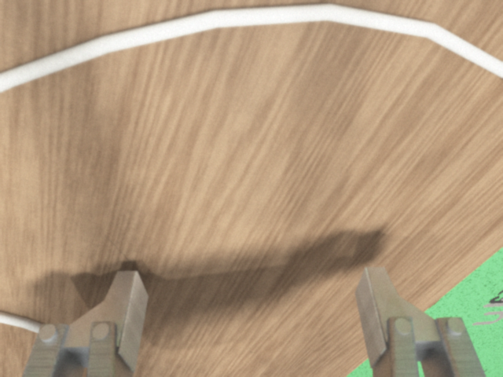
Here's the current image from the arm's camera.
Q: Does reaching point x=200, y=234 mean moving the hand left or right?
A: Left.
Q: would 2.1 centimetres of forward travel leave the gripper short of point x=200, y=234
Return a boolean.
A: False
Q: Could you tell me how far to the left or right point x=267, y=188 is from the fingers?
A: Right: 0.5 centimetres.
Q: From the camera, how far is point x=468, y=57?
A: Roughly 9.5 centimetres.
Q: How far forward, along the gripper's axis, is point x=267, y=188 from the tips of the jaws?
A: Roughly 1.4 centimetres.
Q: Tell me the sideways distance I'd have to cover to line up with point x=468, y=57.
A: Right: 5.4 centimetres.
